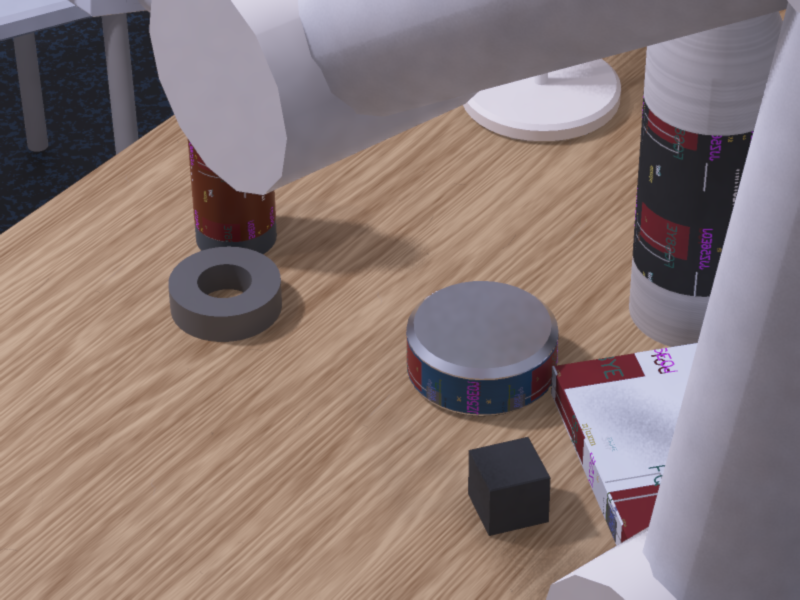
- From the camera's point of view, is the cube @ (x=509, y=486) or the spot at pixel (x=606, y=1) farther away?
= cube @ (x=509, y=486)
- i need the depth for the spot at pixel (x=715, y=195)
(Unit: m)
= 1.25
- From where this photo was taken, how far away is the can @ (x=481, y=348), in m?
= 1.27
